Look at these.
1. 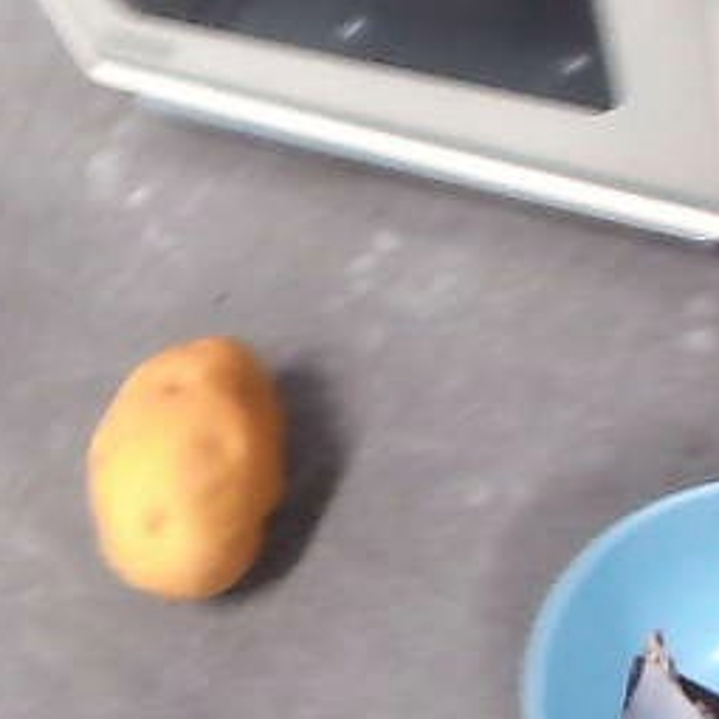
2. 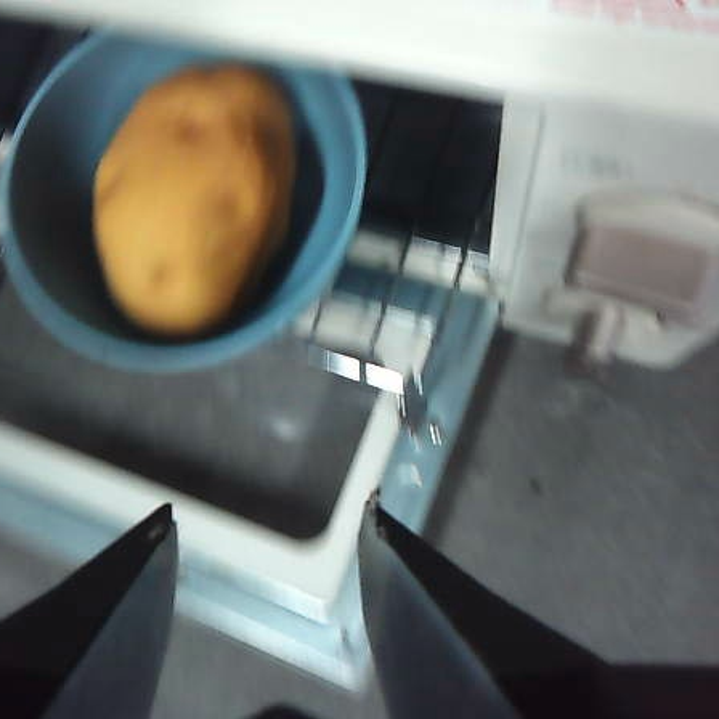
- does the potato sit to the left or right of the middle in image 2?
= left
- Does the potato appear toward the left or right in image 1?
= left
